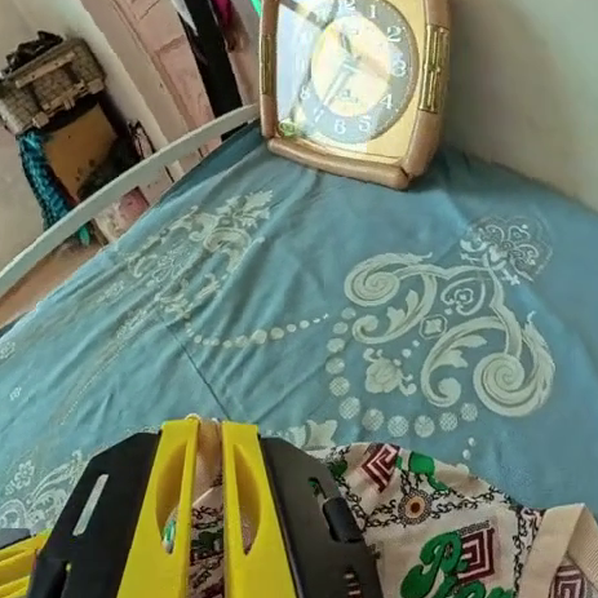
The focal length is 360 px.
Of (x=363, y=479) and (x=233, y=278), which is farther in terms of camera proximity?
(x=233, y=278)

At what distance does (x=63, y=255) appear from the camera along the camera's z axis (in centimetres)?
185.1

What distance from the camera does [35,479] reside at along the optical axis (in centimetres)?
27.4

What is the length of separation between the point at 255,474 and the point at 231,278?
1.144 ft

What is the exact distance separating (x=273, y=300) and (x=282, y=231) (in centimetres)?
12.1

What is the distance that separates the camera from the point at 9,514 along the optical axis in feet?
0.81

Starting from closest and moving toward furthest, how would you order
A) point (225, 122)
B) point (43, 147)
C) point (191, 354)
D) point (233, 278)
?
point (191, 354), point (233, 278), point (225, 122), point (43, 147)

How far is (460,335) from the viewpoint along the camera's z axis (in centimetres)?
29.8

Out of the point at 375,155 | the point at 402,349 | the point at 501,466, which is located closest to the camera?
the point at 501,466

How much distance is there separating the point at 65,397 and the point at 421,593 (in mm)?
408

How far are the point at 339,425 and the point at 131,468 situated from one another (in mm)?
203

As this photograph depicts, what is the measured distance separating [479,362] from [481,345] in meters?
0.02

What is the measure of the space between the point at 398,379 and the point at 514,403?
91 millimetres

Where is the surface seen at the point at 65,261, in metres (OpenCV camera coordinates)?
(-1.273, -0.299, 1.814)

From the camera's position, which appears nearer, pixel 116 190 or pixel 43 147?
pixel 116 190

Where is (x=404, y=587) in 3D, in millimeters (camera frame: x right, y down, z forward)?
(74, 159, 167)

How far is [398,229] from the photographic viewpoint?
42.1 cm

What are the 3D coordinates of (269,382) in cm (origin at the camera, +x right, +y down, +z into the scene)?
(-2.4, 7.0, 30.3)

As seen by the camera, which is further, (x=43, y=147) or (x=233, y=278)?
(x=43, y=147)

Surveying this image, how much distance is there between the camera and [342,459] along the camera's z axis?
234mm

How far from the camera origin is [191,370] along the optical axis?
334mm

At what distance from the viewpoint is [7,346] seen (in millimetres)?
477

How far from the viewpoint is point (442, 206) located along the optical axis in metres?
0.43
